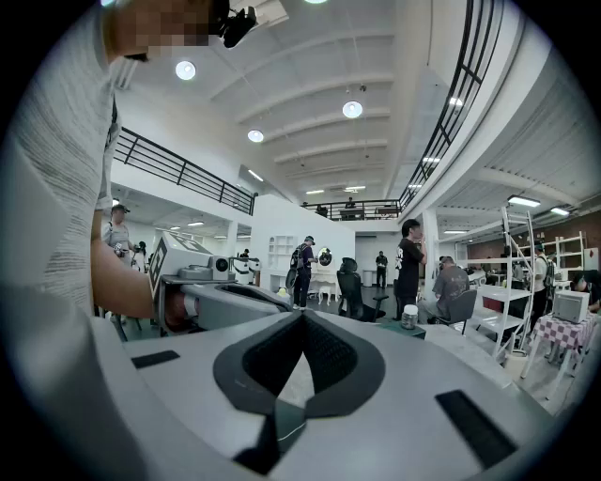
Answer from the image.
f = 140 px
- Work out how far the surface at <364, 172> is from the camera's viewpoint. [cm] Answer in a sentence.
- I'd say 691 cm.
- Less than 300 cm from the camera: is that where the surface at <392, 153> is?
- nope
- So how far away from us is the surface at <333, 269> in this picture (cm)? Tell me briefly.
- 427 cm, roughly.
